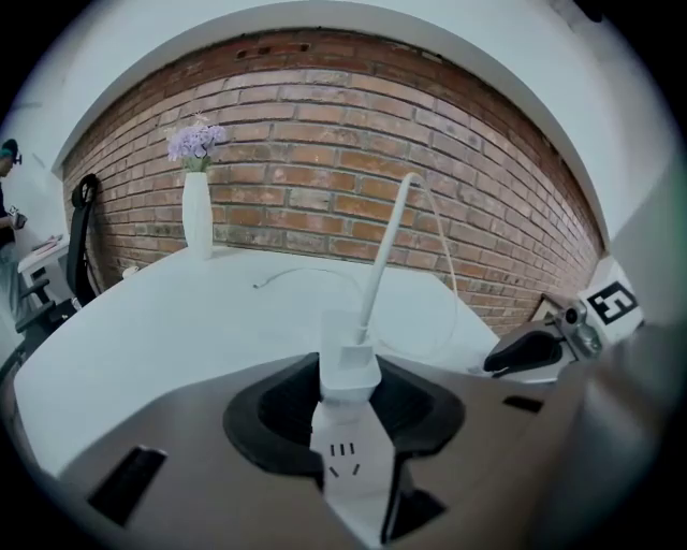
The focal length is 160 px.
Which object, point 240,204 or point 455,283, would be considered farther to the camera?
point 455,283

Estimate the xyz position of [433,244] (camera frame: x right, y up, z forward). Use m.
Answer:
(0.283, 0.096, 0.469)

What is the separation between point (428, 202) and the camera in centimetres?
41.6

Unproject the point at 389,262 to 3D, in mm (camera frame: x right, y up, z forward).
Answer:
(142, 38, 491)

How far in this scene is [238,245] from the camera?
17.76 inches

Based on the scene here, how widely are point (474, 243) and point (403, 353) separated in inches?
20.21

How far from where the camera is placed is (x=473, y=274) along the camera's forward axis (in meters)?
0.522

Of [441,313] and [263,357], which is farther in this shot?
[441,313]

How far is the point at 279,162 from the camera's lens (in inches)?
14.22

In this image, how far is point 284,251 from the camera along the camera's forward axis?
466 millimetres

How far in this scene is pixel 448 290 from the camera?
1.322ft

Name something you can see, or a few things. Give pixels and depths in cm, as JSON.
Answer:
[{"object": "charger", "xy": [349, 365], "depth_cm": 8.7}]

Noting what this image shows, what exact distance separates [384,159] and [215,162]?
0.482 m

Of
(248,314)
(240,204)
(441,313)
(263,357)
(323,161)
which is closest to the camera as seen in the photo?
(263,357)

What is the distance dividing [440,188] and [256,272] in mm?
541

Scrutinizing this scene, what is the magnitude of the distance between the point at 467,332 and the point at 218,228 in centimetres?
69.3

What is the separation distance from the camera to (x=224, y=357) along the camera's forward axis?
15.1 cm

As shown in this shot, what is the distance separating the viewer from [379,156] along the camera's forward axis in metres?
0.364
